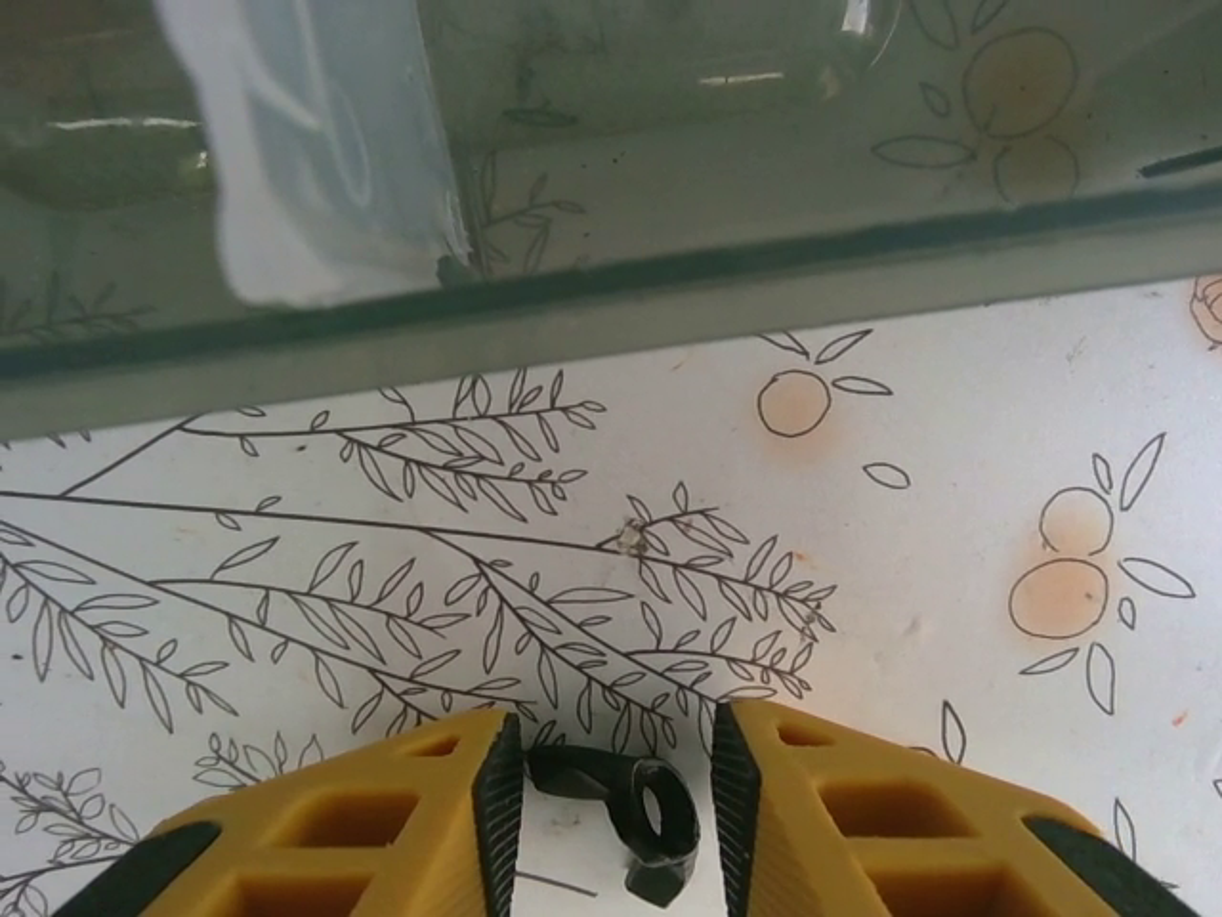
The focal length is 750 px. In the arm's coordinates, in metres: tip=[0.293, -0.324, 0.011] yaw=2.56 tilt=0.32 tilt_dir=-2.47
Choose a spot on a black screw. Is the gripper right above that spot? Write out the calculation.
Black screw: at (571, 776)
Where the gripper would land: (618, 739)
Error right in the image ≈ -0.006 m
Error up in the image ≈ -0.004 m
Image right, in the arm's axes = (cos(yaw), sin(yaw)) = (cos(2.56), sin(2.56)) = (-0.836, 0.549)
Image up, in the arm's axes = (-sin(yaw), cos(yaw)) = (-0.549, -0.836)
Move = error right · image right + error up · image up = -0.006 · (-0.836, 0.549) + (-0.004) · (-0.549, -0.836) = (0.007, 0.000) m
New position = tip + move = (0.293, -0.324) + (0.007, 0.000) = (0.300, -0.324) m
Distance to move = √(0.007² + 0.000²) = 0.007 m
Lined up (within 0.02 m)? 0.007 < 0.02, so yes
